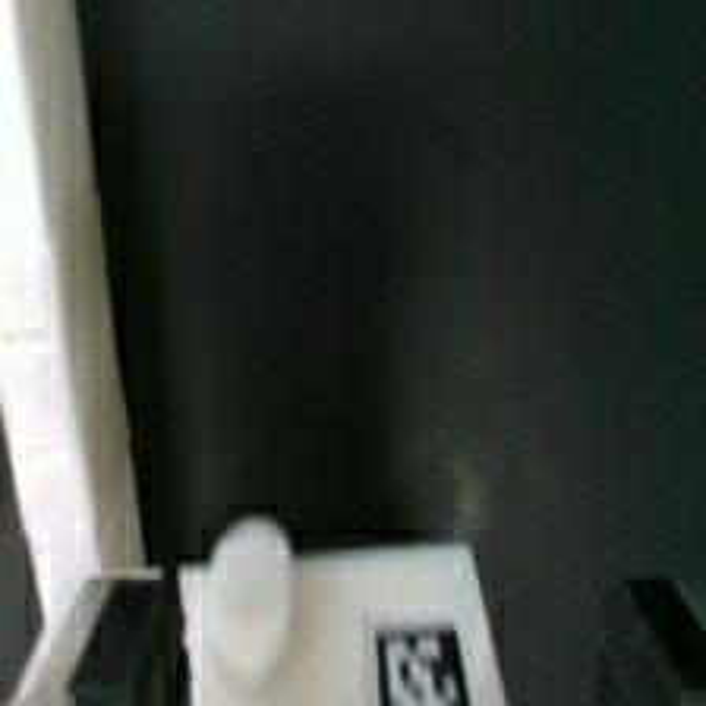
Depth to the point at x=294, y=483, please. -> It's about 0.191 meters away.
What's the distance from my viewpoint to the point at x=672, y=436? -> It's roughly 0.193 meters from the lens.
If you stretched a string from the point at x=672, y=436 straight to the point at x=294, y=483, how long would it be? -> Somewhere around 0.146 meters.
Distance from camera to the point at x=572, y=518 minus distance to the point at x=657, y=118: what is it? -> 0.033 meters more distance.
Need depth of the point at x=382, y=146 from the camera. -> It's about 0.164 meters away.
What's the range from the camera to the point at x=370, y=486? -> Looks like 0.192 meters.
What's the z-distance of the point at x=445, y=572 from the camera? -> The point at x=445, y=572 sits about 0.133 meters away.
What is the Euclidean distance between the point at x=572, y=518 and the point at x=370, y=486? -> 0.081 meters
